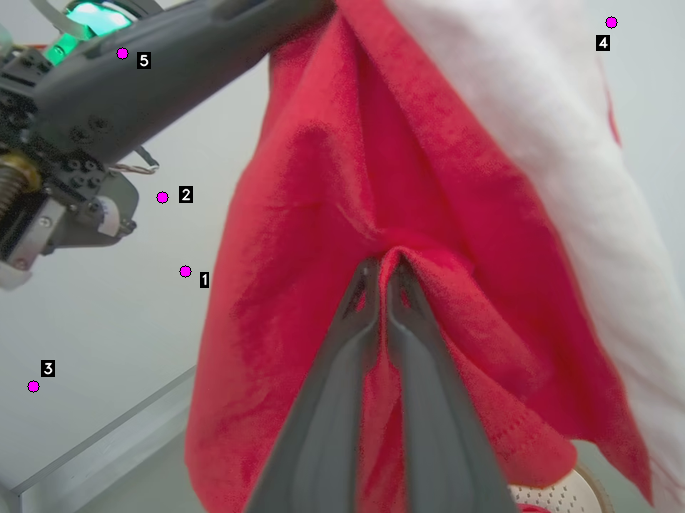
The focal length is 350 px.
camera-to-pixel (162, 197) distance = 62.1 centimeters
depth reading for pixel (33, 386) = 59.1 centimeters
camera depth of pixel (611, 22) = 53.9 centimeters
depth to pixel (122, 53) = 9.2 centimeters
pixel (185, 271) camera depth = 65.4 centimeters
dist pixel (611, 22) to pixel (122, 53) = 72.5 centimeters
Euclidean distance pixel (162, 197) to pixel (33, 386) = 38.3 centimeters
